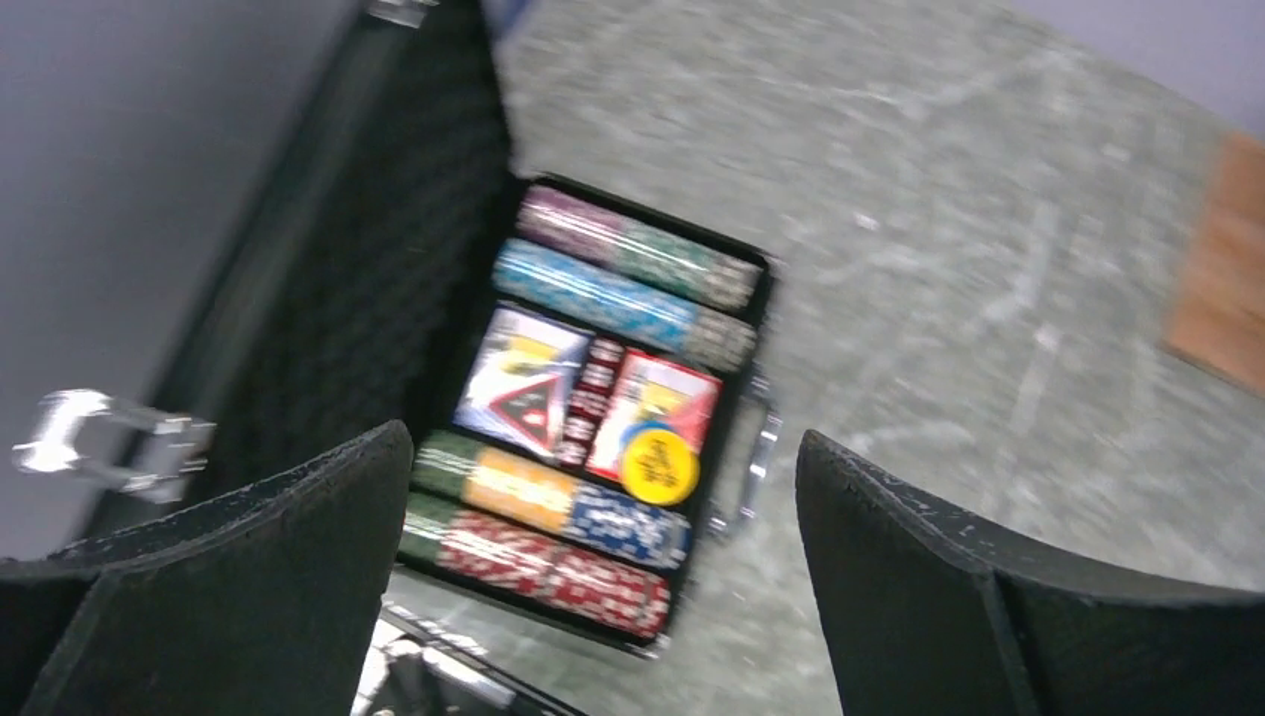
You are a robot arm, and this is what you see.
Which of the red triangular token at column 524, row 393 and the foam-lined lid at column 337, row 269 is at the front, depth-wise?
foam-lined lid
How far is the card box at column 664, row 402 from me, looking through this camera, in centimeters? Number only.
45.3
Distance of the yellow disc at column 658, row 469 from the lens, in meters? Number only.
0.435
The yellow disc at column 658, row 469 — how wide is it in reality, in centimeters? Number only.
5.4
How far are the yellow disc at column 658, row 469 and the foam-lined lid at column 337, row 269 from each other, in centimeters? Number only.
24.3
